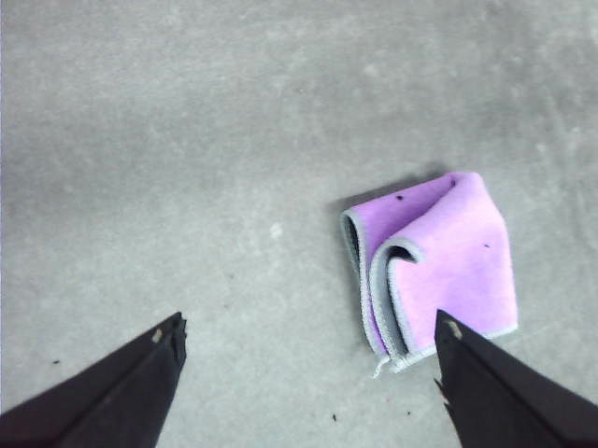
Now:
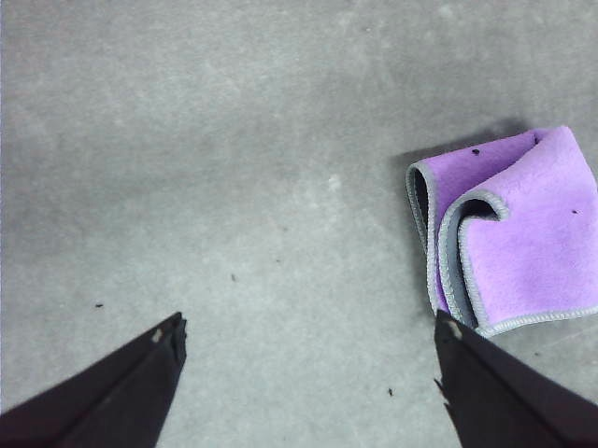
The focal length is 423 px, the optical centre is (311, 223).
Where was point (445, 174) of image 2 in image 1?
[373, 219]
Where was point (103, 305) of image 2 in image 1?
[59, 362]
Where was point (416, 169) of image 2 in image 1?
[348, 216]
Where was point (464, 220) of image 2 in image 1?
[391, 260]
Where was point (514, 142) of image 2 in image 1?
[433, 186]
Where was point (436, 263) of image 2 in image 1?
[369, 299]
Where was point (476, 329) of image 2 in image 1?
[407, 355]
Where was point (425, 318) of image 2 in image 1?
[363, 348]
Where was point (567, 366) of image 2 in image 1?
hidden
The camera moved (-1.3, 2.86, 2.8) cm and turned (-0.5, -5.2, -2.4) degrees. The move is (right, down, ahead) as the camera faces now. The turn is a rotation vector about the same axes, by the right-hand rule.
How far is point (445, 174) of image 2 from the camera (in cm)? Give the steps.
Same point in image 1: (373, 219)
Lens distortion: small
With the camera's turn undone = (373, 219) rotated by (0.5, 5.2, 2.4) degrees = (413, 219)
Shift in y = 219 - 174 = 45 px
Pixels from centre = 219 - 223 = -4 px
Depth = (focal length * move down - pixels from centre * move ahead) / shift = (423 * 2.86 - (-4) * 2.8) / 45 = (1209.78 - (-11.2)) / 45 = 1220.98 / 45 = 27.1 cm
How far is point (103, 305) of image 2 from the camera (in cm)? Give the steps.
Same point in image 1: (59, 362)
Lens distortion: small
With the camera's turn undone = (59, 362) rotated by (0.5, 5.2, 2.4) degrees = (104, 342)
Shift in y = 342 - 305 = 37 px
Pixels from centre = 342 - 223 = 119 px
Depth = (focal length * move down - pixels from centre * move ahead) / shift = (423 * 2.86 - 119 * 2.8) / 37 = (1209.78 - 333.2) / 37 = 876.58 / 37 = 23.7 cm
